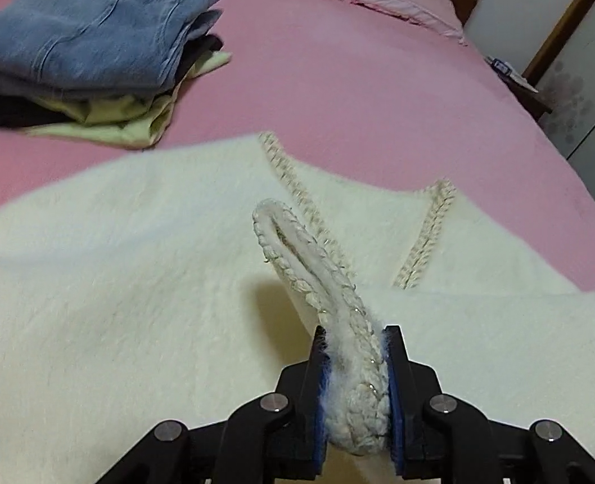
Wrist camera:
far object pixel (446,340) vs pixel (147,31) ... Pixel (147,31).
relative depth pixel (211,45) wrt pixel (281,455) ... 33.5 cm.
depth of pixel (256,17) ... 61.1 cm.
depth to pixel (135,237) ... 19.3 cm.
